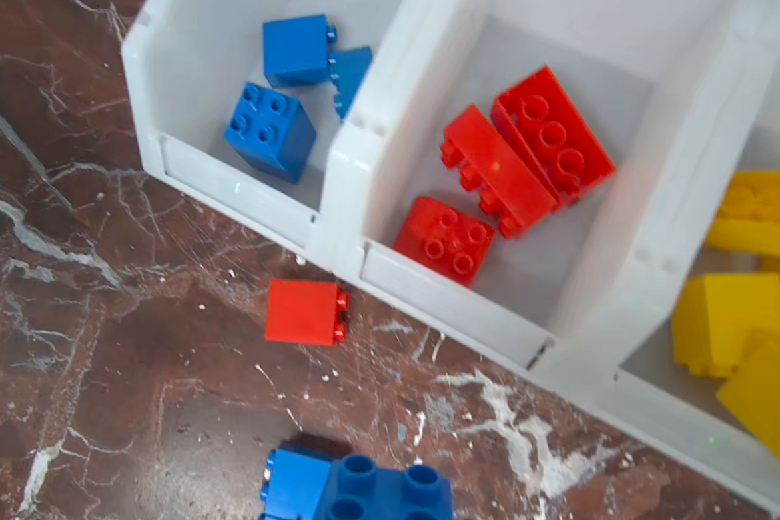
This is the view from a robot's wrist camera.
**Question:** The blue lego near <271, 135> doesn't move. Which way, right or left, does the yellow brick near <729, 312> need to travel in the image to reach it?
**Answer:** left

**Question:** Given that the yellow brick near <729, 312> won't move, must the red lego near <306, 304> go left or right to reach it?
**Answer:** right

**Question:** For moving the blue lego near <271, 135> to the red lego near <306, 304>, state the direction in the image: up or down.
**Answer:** down

